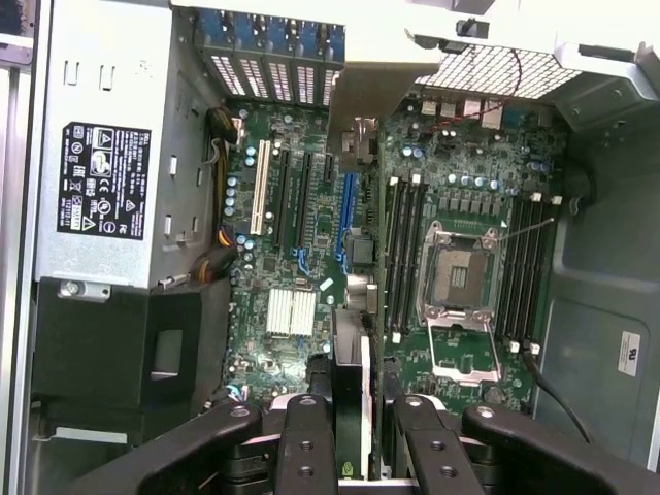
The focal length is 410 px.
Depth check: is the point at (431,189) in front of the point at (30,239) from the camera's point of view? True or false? False
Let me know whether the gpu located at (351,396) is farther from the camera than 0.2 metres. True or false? False
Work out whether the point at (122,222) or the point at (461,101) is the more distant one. point at (461,101)
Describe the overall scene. The camera looks down into a desktop computer case, where a green circuit board with slots and a processor socket is visible. A silver metal box with a printed label sits on the left, and black gripper fingers reach in from the bottom around an upright card.
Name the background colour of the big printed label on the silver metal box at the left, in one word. Black
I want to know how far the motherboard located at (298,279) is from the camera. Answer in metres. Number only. 0.385
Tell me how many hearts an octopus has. An octopus has three hearts.
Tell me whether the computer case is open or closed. The computer case is open, with its insides exposed.
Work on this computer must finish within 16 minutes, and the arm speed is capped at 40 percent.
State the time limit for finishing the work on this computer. 16 minutes
